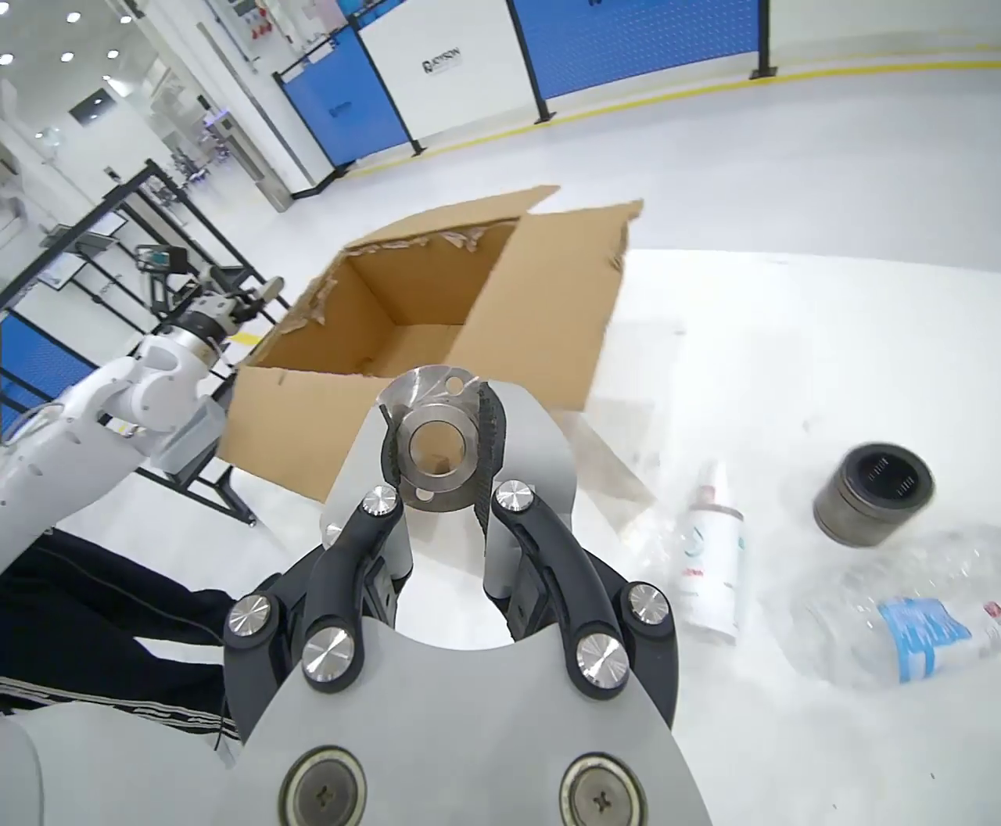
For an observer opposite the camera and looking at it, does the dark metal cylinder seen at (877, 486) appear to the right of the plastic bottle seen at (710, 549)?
no

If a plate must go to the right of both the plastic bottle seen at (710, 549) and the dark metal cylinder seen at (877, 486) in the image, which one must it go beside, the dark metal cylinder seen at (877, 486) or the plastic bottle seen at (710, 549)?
the dark metal cylinder

